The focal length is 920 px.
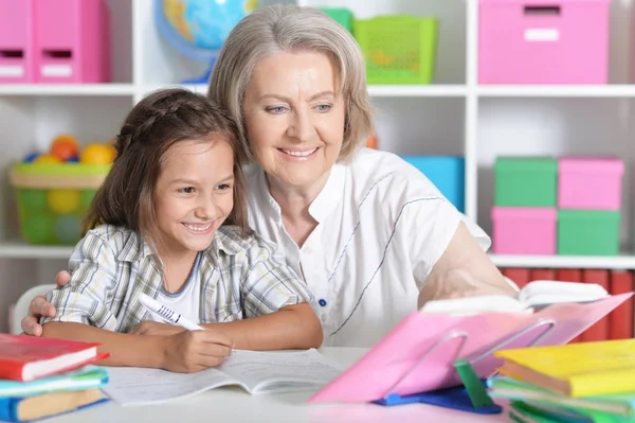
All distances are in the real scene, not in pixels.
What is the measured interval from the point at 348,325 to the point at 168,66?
4.78 ft

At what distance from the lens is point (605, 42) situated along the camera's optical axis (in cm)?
261

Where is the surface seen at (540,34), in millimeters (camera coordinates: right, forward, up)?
(637, 2633, 505)

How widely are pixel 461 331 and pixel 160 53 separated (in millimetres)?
2095

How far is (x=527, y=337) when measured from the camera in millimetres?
1103

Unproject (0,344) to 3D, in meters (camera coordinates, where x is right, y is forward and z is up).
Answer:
(-0.38, 1.10, -0.16)

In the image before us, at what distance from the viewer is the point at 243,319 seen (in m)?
1.49

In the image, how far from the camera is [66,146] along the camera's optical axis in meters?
2.85

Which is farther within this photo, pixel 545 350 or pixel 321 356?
pixel 321 356

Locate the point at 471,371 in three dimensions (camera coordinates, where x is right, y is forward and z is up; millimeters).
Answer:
(177, 1059, -184)

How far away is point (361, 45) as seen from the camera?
2.69 m

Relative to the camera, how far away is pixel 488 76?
2650 millimetres

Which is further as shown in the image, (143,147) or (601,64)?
(601,64)

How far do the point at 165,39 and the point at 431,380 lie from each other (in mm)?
2055

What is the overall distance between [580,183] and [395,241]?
1.09 m

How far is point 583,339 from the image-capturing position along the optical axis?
273cm

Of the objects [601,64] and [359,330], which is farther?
[601,64]

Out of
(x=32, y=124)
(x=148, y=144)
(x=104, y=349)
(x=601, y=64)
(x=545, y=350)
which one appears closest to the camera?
(x=545, y=350)

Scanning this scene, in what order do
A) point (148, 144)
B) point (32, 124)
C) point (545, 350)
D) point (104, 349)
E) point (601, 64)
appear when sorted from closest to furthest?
1. point (545, 350)
2. point (104, 349)
3. point (148, 144)
4. point (601, 64)
5. point (32, 124)

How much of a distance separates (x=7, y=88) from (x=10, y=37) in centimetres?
15

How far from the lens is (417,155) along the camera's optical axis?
303cm

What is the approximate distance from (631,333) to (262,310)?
1509 mm

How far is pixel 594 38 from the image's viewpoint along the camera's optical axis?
262 cm
